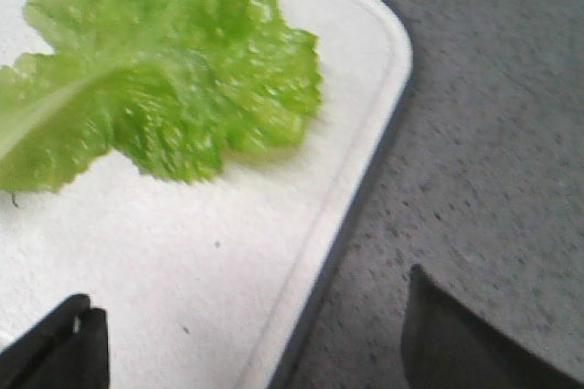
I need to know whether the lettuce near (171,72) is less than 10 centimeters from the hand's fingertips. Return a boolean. false
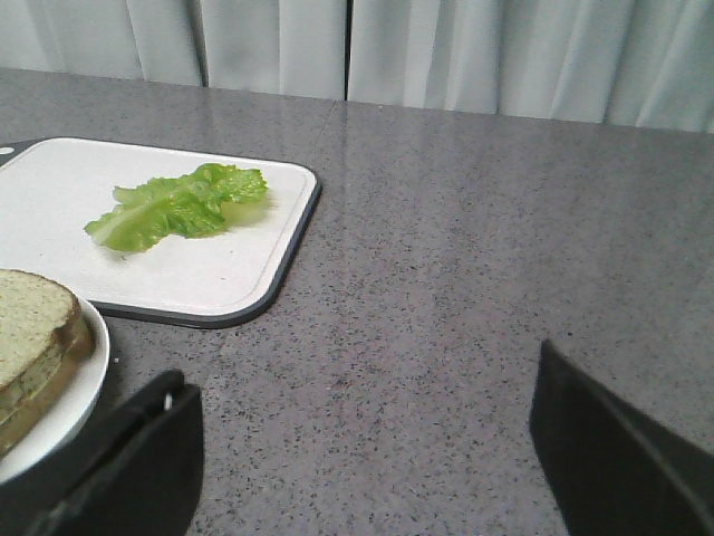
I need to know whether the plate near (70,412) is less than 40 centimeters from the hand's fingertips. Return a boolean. true
